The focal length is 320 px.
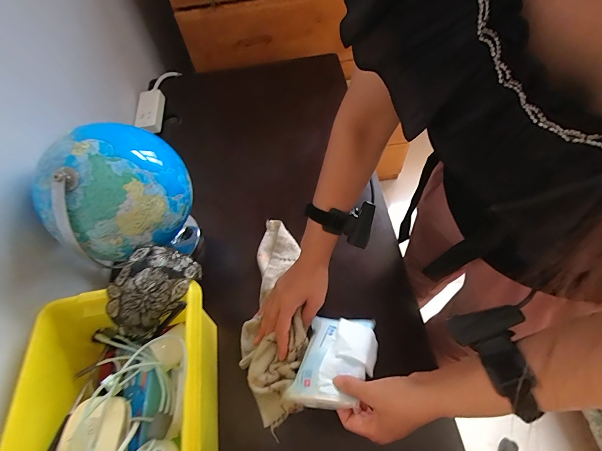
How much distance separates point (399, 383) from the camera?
0.344 metres

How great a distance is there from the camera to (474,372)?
315 mm

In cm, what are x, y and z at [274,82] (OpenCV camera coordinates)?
(-7.9, -42.2, 93.2)

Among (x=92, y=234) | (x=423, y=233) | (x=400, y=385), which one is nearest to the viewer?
(x=400, y=385)

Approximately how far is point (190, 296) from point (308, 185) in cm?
62.5

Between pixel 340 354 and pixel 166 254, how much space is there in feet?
0.868

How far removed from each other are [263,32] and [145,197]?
71.1cm

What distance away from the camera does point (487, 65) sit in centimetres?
21.0

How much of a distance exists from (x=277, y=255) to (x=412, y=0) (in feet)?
1.433

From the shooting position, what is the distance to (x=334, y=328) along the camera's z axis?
46.3 cm

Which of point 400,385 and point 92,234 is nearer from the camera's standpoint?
point 400,385

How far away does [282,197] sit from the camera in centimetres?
93.4

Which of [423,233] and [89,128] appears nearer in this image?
[89,128]

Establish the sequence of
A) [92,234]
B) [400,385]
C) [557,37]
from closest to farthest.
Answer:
[557,37] → [400,385] → [92,234]

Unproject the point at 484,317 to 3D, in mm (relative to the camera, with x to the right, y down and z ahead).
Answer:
(199, 101, 344)

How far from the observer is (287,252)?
1.887 feet

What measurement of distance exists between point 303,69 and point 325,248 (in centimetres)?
66.3

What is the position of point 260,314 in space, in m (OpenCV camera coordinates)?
(-0.065, 0.144, 0.512)

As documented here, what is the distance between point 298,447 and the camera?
0.596 m

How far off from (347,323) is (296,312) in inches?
3.06

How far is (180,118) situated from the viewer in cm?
83.6

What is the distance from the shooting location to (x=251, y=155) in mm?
923
